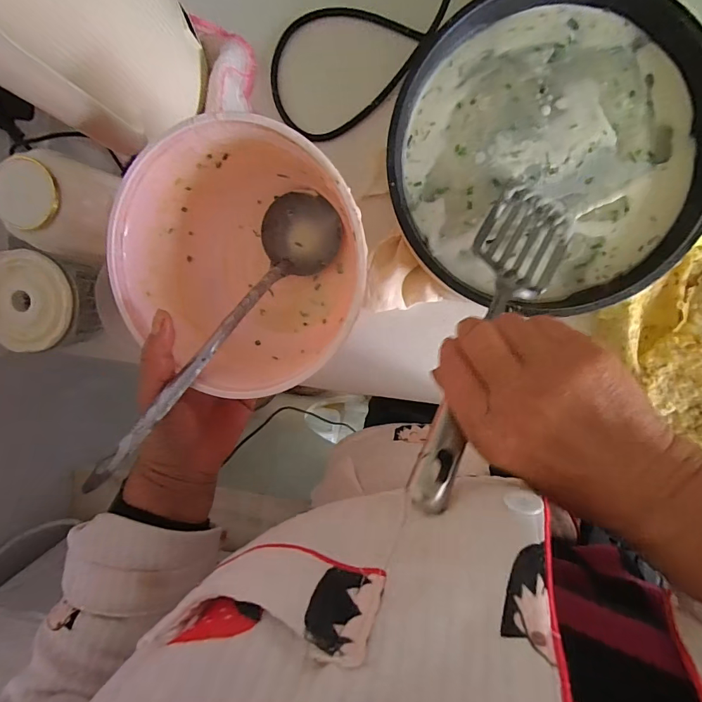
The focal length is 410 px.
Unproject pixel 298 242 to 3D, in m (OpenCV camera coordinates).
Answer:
(-0.044, -0.091, 0.342)

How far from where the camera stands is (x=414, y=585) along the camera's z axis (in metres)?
0.16

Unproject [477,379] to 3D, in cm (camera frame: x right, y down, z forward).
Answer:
(6.5, 1.5, 21.0)

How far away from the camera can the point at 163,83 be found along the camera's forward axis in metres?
0.37

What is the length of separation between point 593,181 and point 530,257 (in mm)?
97

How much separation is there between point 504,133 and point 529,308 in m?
0.16

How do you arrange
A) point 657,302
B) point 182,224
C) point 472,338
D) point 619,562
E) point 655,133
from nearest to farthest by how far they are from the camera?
1. point 472,338
2. point 619,562
3. point 182,224
4. point 655,133
5. point 657,302

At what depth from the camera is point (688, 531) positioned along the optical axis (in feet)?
0.58

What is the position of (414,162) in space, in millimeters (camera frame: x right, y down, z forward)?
(59, -174, 376)

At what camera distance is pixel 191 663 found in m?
0.14

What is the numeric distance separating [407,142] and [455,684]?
1.267ft

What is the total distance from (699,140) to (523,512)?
37.5cm

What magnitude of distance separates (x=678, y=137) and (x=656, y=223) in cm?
7.3

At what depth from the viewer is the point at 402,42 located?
1.334ft

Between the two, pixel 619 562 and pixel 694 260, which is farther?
pixel 694 260

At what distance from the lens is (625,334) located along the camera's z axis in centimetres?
38.9

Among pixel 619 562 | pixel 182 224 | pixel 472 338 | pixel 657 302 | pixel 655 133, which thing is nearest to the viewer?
pixel 472 338

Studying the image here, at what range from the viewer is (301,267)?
0.35m

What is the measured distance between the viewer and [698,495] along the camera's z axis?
0.591 feet

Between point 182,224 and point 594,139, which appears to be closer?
point 182,224

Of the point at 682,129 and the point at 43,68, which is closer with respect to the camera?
the point at 43,68

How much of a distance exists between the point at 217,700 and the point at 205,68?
0.50 meters

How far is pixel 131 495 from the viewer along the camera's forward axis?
290 mm
